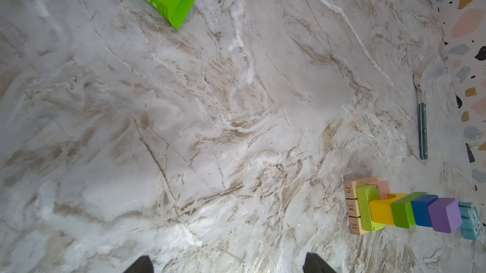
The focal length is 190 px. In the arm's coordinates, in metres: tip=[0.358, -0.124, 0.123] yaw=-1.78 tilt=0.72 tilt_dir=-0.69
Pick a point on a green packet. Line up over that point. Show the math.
Green packet: pixel (173, 2)
Going straight down, the gripper lands at: (187, 228)
Gap right in the image ~ -0.026 m
Gap up in the image ~ 0.230 m
Image right, in the arm's axes = (cos(yaw), sin(yaw)) = (cos(-1.78), sin(-1.78)) = (-0.208, -0.978)
Image up, in the arm's axes = (-sin(yaw), cos(yaw)) = (0.978, -0.208)
Move = gap right * image right + gap up * image up = -0.026 * (-0.208, -0.978) + 0.230 * (0.978, -0.208) = (0.230, -0.022) m
Goal = tip + move = (0.358, -0.124) + (0.230, -0.022) = (0.588, -0.146) m
Distance to move = sqrt(0.230**2 + (-0.022)**2) = 0.231 m
Lined up already (within 0.02 m)? 0.231 >= 0.02, so no
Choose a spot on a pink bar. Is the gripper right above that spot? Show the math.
Pink bar: pixel (383, 186)
Going straight down, the gripper lands at: (187, 228)
Gap right in the image ~ 0.296 m
Gap up in the image ~ 0.042 m
Image right, in the arm's axes = (cos(yaw), sin(yaw)) = (cos(-1.78), sin(-1.78)) = (-0.208, -0.978)
Image up, in the arm's axes = (-sin(yaw), cos(yaw)) = (0.978, -0.208)
Move = gap right * image right + gap up * image up = 0.296 * (-0.208, -0.978) + 0.042 * (0.978, -0.208) = (-0.020, -0.298) m
Goal = tip + move = (0.358, -0.124) + (-0.020, -0.298) = (0.338, -0.422) m
Distance to move = sqrt((-0.020)**2 + (-0.298)**2) = 0.299 m
Lined up (within 0.02 m)? 0.299 >= 0.02, so no
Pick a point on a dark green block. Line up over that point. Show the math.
Dark green block: pixel (401, 207)
Going straight down, the gripper lands at: (187, 228)
Gap right in the image ~ 0.256 m
Gap up in the image ~ 0.018 m
Image right, in the arm's axes = (cos(yaw), sin(yaw)) = (cos(-1.78), sin(-1.78)) = (-0.208, -0.978)
Image up, in the arm's axes = (-sin(yaw), cos(yaw)) = (0.978, -0.208)
Move = gap right * image right + gap up * image up = 0.256 * (-0.208, -0.978) + 0.018 * (0.978, -0.208) = (-0.036, -0.254) m
Goal = tip + move = (0.358, -0.124) + (-0.036, -0.254) = (0.322, -0.378) m
Distance to move = sqrt((-0.036)**2 + (-0.254)**2) = 0.257 m
Lined up already (within 0.02 m)? 0.257 >= 0.02, so no
